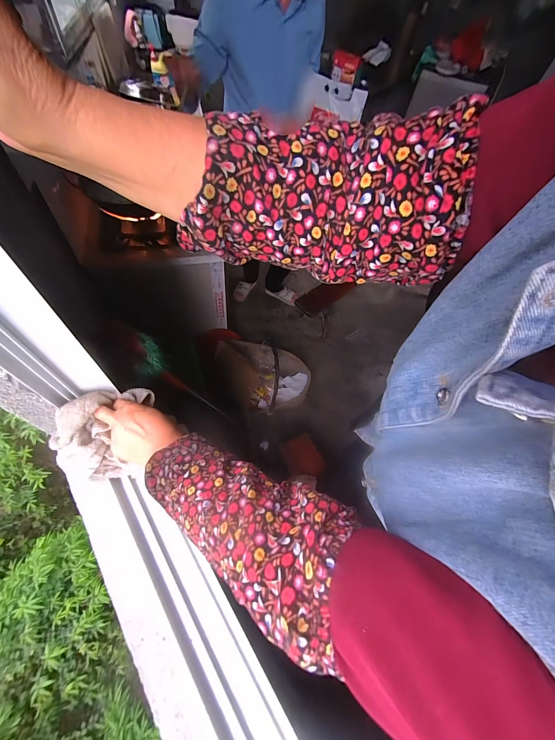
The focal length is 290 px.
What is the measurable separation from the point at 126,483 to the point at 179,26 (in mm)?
2701

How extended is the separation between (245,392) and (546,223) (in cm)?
139.4

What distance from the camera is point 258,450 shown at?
4.845ft

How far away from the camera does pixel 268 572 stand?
7.90 inches

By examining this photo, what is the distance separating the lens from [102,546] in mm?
395

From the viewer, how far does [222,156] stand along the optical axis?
18.6 cm

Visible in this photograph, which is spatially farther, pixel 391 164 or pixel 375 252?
pixel 375 252

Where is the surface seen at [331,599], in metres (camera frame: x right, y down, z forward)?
(0.032, 0.143, 0.177)

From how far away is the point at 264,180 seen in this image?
0.663 ft

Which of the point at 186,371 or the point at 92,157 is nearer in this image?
the point at 92,157

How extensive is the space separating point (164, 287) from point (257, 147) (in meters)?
1.178

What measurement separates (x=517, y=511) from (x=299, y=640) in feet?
0.478

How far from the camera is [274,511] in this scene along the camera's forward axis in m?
0.244

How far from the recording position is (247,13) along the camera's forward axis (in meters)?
0.826

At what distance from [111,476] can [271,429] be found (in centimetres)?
114.3

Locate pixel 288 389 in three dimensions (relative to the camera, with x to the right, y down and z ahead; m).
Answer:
(0.046, 0.111, 1.539)

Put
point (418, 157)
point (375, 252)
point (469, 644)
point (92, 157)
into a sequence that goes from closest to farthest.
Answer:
point (469, 644), point (92, 157), point (418, 157), point (375, 252)

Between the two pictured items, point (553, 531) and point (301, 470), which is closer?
point (553, 531)

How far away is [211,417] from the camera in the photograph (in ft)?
4.642

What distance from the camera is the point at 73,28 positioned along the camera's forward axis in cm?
123.3

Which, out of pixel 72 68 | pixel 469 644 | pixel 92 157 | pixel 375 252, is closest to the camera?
pixel 469 644

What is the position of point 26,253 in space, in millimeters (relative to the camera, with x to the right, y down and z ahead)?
(-825, -378, 888)

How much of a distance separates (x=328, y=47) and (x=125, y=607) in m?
2.717
